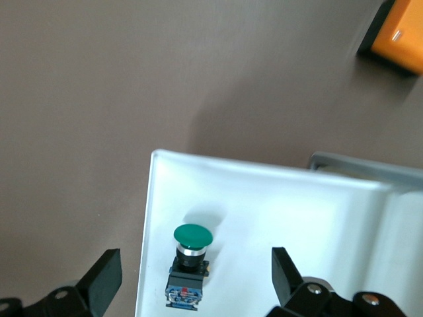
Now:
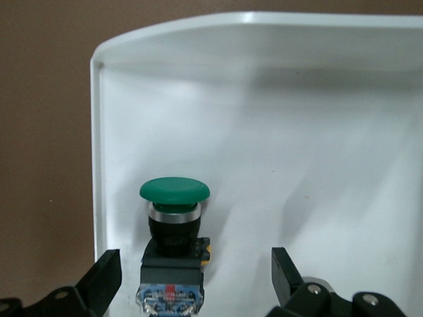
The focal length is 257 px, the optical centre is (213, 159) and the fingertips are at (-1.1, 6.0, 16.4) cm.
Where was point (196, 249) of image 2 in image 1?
[201, 269]
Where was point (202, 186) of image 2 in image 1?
[209, 236]
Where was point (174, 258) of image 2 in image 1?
[188, 273]
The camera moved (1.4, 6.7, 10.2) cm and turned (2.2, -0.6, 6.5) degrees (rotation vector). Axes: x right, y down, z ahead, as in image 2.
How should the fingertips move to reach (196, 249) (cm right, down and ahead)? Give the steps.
Same point in image 1: (201, 269)
Lens distortion: small, but the shift is too small to rely on once the turn is undone
Estimated depth: about 14.5 cm
Right of the camera = (x - centre x) * depth / focal length = (196 - 213) * 14.5 / 257 = -1.0 cm
Down from the camera = (y - centre y) * depth / focal length = (249 - 159) * 14.5 / 257 = 5.1 cm
From the fingertips = (right, down, depth) - fingertips = (-1.0, 5.1, 14.5) - (-1.1, 6.0, 16.4) = (0.1, -0.9, -1.9) cm
Would closing now pinch that exact spot? maybe
